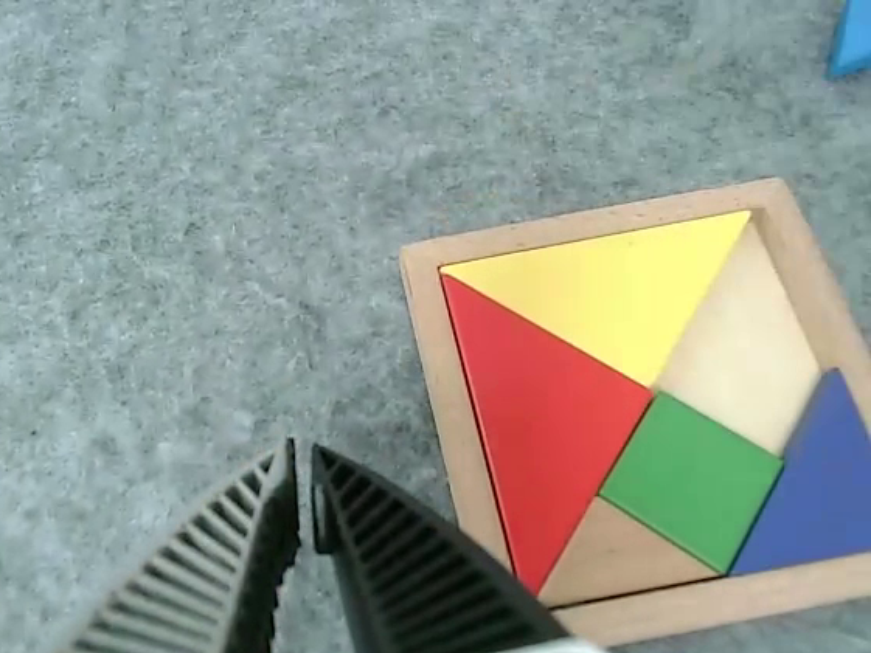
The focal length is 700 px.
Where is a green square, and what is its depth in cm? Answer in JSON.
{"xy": [690, 478], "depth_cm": 17.8}
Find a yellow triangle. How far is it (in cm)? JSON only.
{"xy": [607, 303], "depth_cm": 19.3}
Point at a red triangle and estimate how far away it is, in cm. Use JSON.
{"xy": [545, 411], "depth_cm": 18.3}
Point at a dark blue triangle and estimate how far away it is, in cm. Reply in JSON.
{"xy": [817, 497], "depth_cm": 17.7}
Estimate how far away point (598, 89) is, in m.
0.220
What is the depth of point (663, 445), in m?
0.180
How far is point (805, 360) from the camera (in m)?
0.189
